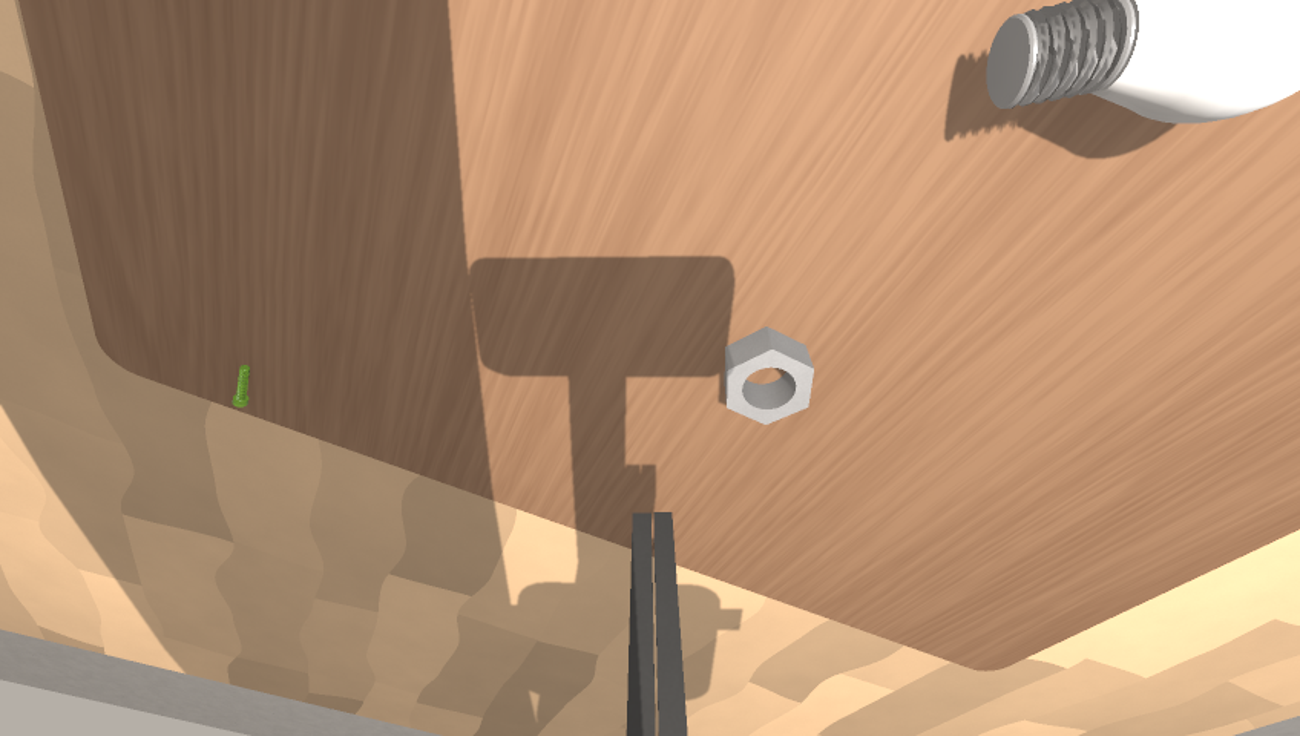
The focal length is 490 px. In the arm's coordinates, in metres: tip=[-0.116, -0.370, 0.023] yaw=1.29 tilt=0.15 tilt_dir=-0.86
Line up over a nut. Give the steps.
Nut: pixel (773, 393)
Where the gripper would land: (661, 410)
Gap right in the image: about 0.038 m
Gap up in the image: about 0.013 m
Image right, in the arm's axes = (cos(yaw), sin(yaw)) = (cos(1.29), sin(1.29)) = (0.277, 0.961)
Image up, in the arm's axes = (-sin(yaw), cos(yaw)) = (-0.961, 0.277)
Move = gap right * image right + gap up * image up = 0.038 * (0.277, 0.961) + 0.013 * (-0.961, 0.277) = (-0.002, 0.040) m
New position = tip + move = (-0.116, -0.370) + (-0.002, 0.040) = (-0.118, -0.330) m
Distance to move = sqrt((-0.002)^2 + 0.040^2) = 0.040 m
Already lined up (within 0.02 m)? 0.040 >= 0.02, so no
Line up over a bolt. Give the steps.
Bolt: pixel (242, 385)
Where the gripper would land: (661, 410)
Gap right in the image: about -0.153 m
Gap up in the image: about 0.009 m
Image right, in the arm's axes = (cos(yaw), sin(yaw)) = (cos(1.29), sin(1.29)) = (0.277, 0.961)
Image up, in the arm's axes = (-sin(yaw), cos(yaw)) = (-0.961, 0.277)
Move = gap right * image right + gap up * image up = -0.153 * (0.277, 0.961) + 0.009 * (-0.961, 0.277) = (-0.051, -0.145) m
New position = tip + move = (-0.116, -0.370) + (-0.051, -0.145) = (-0.167, -0.515) m
Distance to move = sqrt((-0.051)^2 + (-0.145)^2) = 0.154 m
Already lined up (within 0.02 m)? 0.154 >= 0.02, so no
